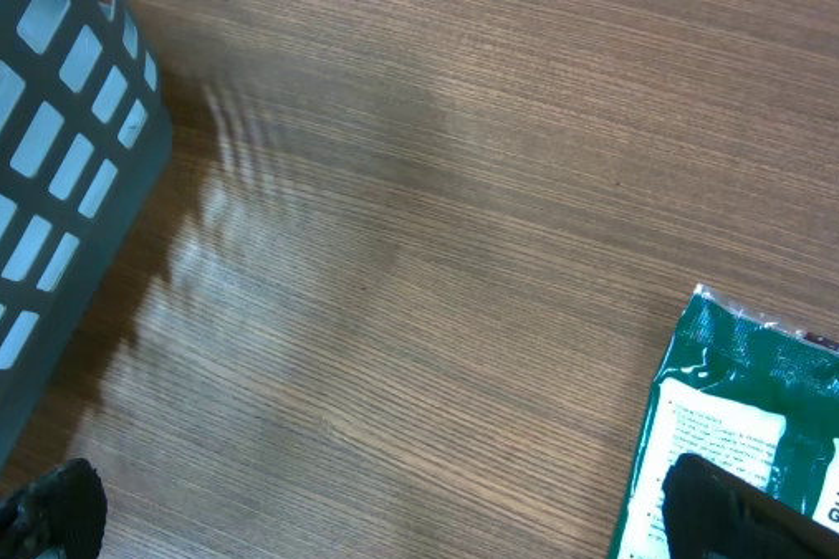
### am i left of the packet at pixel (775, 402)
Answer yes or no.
yes

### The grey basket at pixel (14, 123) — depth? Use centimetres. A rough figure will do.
18

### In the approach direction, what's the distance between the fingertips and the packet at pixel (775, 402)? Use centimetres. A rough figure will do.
12

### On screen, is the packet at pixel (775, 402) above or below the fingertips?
above

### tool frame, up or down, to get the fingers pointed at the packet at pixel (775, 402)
down

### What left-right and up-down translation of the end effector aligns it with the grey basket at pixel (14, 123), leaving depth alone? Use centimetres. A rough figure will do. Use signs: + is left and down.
[13, -5]

